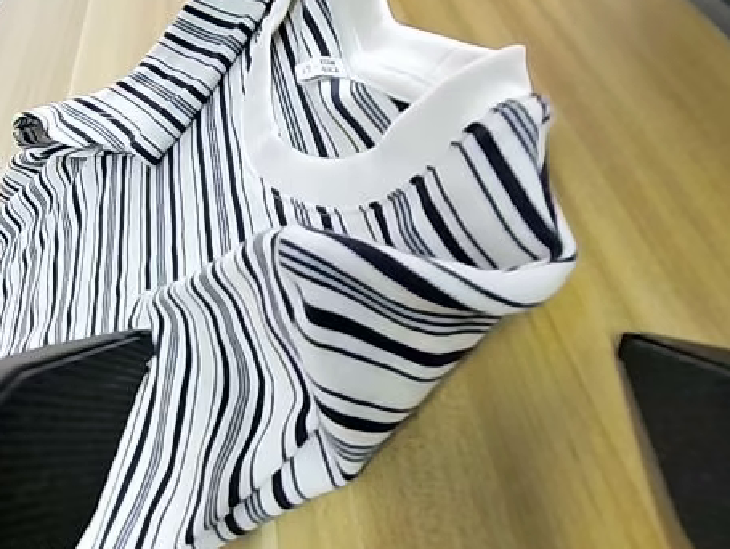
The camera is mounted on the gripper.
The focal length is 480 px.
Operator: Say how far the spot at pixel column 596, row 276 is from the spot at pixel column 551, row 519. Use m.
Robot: 0.050 meters
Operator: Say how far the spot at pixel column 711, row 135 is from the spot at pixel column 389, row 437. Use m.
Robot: 0.096 meters
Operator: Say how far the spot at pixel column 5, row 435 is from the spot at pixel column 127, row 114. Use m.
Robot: 0.222 meters
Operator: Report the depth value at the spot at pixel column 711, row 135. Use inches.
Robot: 4.0 inches
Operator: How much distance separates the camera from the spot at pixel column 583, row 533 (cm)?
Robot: 8.6 centimeters
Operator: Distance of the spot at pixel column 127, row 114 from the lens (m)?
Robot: 0.246 meters
